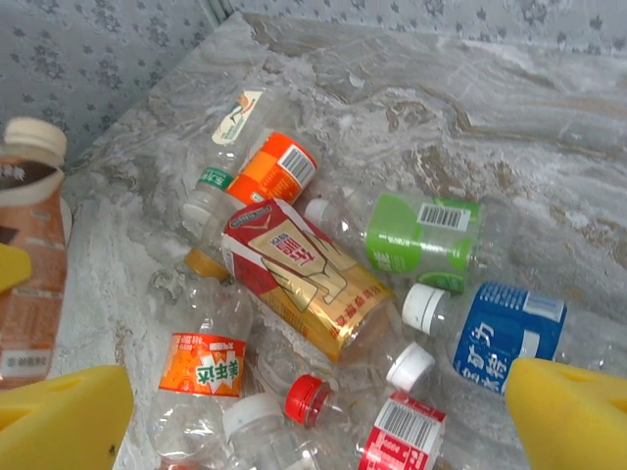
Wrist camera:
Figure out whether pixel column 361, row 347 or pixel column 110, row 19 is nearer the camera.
pixel column 361, row 347
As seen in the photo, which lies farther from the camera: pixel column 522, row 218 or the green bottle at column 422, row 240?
pixel column 522, row 218
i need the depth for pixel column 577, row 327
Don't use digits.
twenty centimetres
